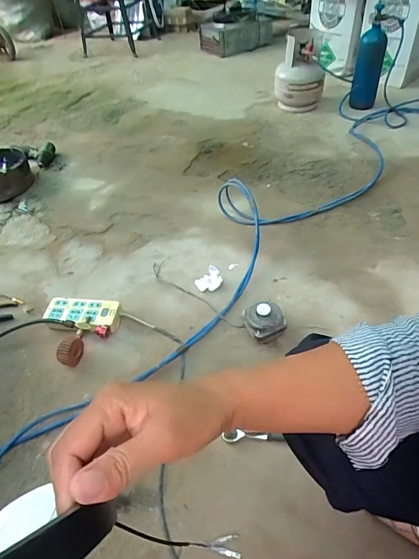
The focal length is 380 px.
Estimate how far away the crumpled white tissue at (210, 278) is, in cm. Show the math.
Edges: (218, 270), (199, 290)
Physical size ≈ 7.3 cm
Size in the image = √((218 - 199)² + (290 - 270)²) = 28 px
Distance = focal length × physical size / size in the image = 380 × 7.3 / 28 = 99.1 cm
